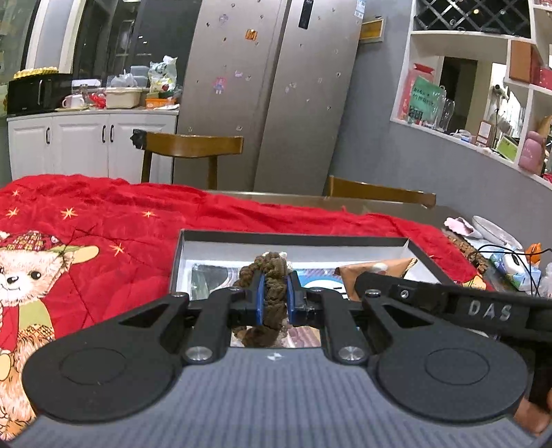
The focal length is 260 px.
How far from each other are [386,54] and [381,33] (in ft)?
0.566

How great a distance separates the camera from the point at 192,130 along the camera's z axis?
3.941 feet

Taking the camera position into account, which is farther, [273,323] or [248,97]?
[248,97]

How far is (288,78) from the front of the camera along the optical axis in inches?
48.20

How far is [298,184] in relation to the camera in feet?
5.053

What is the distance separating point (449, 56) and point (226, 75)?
1.231 meters

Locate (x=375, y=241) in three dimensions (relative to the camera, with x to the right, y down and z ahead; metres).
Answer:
(0.137, 0.035, 0.336)

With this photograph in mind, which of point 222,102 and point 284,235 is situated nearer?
point 284,235

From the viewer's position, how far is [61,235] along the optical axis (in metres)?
0.250

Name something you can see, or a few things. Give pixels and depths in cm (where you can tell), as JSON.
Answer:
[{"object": "brown braided rope", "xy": [274, 276]}, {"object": "red blanket", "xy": [138, 214], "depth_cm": 33.6}]

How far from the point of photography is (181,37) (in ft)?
5.036

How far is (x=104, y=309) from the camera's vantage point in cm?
18.6

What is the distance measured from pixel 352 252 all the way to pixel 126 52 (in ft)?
7.069

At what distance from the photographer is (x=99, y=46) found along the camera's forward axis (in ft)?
4.430

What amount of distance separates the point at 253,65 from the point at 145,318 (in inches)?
52.17

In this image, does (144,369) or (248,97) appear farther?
(248,97)

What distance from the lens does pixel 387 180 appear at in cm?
121.3

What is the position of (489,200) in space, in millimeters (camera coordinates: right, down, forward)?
(780, -59, 700)
